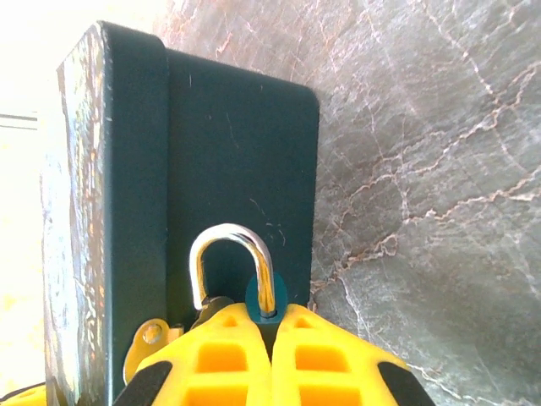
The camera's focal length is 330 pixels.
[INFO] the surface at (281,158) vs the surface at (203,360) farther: The surface at (281,158).
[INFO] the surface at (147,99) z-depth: 8.1 cm.
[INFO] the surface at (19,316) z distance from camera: 57.9 cm.
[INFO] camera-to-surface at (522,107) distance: 7.7 cm.
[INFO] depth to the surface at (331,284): 12.2 cm.
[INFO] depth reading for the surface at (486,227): 8.3 cm.
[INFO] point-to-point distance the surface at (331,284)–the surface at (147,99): 8.7 cm.
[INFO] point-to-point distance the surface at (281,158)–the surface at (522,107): 6.6 cm.
